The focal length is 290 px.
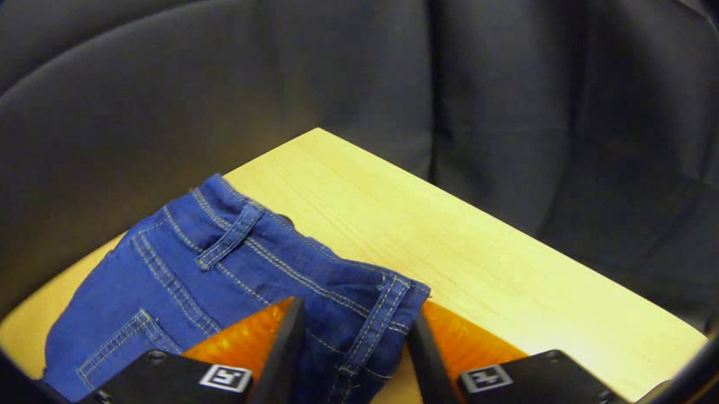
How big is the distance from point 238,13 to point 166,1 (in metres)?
0.070

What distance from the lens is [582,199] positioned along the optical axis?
1.486 feet

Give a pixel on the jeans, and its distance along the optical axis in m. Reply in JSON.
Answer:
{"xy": [241, 283], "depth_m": 0.161}

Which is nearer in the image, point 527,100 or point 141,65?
point 141,65

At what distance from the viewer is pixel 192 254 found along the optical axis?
173 mm

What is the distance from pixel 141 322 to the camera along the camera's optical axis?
0.127 m

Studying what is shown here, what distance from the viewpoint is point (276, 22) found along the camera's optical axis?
0.205 metres

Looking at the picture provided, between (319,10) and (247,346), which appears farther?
(319,10)

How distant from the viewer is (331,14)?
0.769ft

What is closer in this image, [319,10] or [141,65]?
[141,65]

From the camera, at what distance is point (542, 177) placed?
1.647ft

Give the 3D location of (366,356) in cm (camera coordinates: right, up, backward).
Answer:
(0.4, -8.1, -11.1)

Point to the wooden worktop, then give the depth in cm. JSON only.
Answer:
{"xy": [485, 256], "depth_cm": 20.9}

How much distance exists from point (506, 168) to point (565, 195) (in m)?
0.160

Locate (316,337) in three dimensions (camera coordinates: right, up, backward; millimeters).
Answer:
(-21, -80, -129)

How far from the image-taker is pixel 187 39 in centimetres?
15.9

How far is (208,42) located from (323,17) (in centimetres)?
12.7

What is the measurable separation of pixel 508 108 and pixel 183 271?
53.7 centimetres

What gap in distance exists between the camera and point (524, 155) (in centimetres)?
48.6
